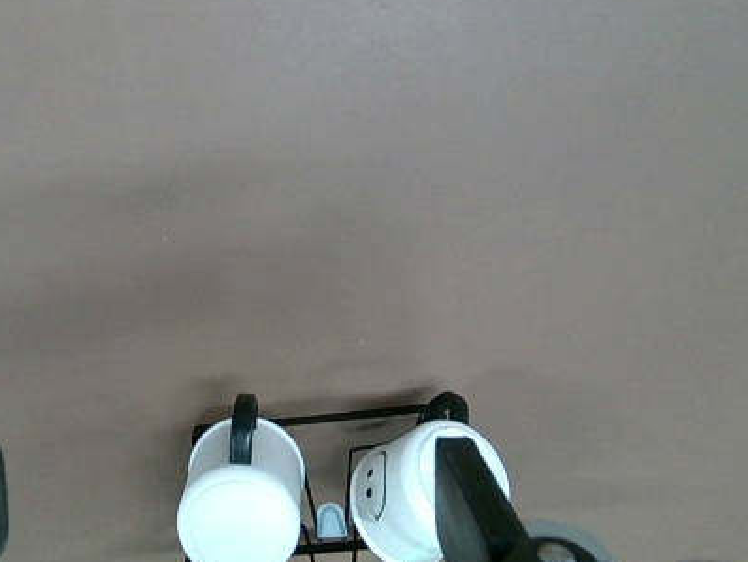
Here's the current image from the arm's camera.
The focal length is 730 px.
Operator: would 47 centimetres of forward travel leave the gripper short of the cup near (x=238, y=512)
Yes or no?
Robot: no
